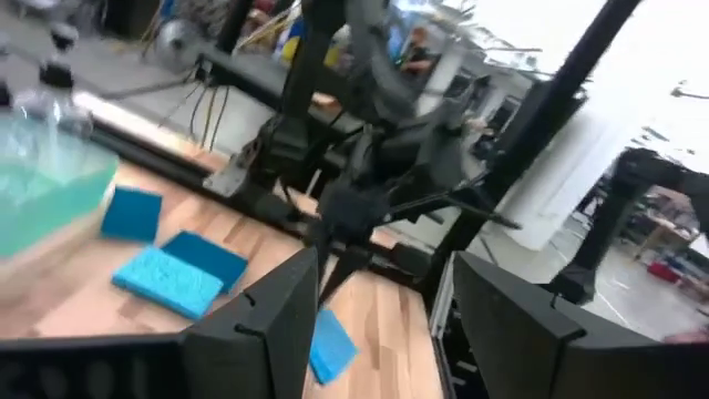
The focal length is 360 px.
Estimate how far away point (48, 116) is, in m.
0.381
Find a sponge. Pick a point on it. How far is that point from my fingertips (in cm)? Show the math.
Where the fingertips would meet: pixel (390, 265), depth: about 11.0 cm
Sponge: pixel (156, 276), depth: about 41.4 cm
Forward = object depth - fingertip depth = 41.4 - 11.0 = 30.4 cm
Right of the fingertips: about -24.4 cm
Down from the fingertips: about 6.7 cm
Straight-line distance = sqrt(forward^2 + right^2 + down^2) = sqrt(30.4^2 + (-24.4)^2 + 6.7^2) = 39.6 cm
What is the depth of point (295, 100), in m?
0.567
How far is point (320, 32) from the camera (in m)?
0.521
